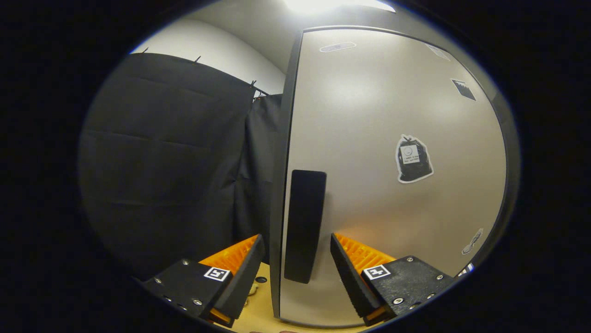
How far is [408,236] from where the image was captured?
0.110 meters

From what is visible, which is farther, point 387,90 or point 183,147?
point 183,147

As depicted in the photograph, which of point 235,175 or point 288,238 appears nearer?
point 288,238

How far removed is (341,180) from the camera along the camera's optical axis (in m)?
0.147

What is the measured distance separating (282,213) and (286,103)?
0.515ft

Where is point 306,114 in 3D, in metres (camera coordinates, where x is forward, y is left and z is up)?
(0.165, -0.013, 0.075)

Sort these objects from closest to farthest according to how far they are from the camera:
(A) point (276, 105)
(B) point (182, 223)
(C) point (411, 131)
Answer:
1. (C) point (411, 131)
2. (B) point (182, 223)
3. (A) point (276, 105)

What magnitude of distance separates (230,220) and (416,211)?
975mm

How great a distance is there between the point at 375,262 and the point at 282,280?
0.173m

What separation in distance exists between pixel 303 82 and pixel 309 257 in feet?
0.779

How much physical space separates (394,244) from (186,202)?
94.6 cm

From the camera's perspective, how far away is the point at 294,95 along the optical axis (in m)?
0.175

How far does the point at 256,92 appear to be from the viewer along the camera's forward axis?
3.717ft

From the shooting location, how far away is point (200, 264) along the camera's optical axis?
60 millimetres

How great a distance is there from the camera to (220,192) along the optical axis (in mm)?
827

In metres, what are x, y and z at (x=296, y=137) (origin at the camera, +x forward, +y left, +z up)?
(0.170, 0.000, 0.043)

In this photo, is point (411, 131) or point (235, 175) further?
point (235, 175)

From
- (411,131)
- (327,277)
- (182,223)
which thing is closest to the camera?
(411,131)

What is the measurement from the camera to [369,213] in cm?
13.2

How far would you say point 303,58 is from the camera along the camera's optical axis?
0.170 m

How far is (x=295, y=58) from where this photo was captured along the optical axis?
0.577 feet

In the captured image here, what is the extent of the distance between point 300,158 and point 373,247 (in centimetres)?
14.3

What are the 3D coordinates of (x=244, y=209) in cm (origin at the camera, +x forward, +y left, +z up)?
(86.9, 33.2, -28.4)
